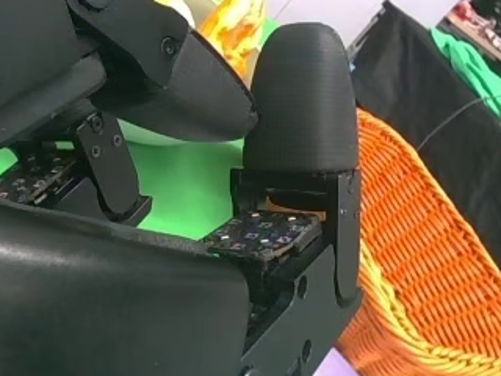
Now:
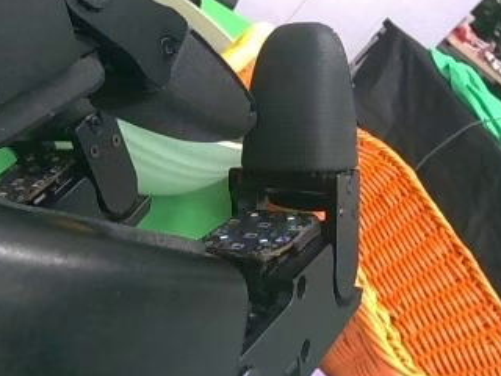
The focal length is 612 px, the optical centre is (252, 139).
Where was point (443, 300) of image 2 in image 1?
[446, 273]
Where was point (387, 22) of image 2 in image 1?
[386, 3]
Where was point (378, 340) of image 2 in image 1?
[382, 311]
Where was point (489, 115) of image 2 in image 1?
[489, 92]
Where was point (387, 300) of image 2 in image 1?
[391, 275]
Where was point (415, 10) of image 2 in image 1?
out of view
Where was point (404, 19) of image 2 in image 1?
out of view
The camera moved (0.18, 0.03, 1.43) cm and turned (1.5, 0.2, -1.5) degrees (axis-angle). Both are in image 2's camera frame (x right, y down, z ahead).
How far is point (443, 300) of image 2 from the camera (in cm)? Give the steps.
In image 1: (446, 273)
Lens distortion: small
Without the rotation = (446, 273) rotated by (-1.5, -0.2, 1.5) degrees = (441, 295)
Parallax in y = 295 - 300 = -5 px, too small to triangulate
Depth by eye: about 49.5 cm
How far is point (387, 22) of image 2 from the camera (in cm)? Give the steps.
In image 1: (386, 3)
Lens distortion: small
Without the rotation = (386, 3) rotated by (-1.5, -0.2, 1.5) degrees = (386, 23)
Parallax in x = 386 - 387 = -1 px, too small to triangulate
Depth by eye: about 134.7 cm
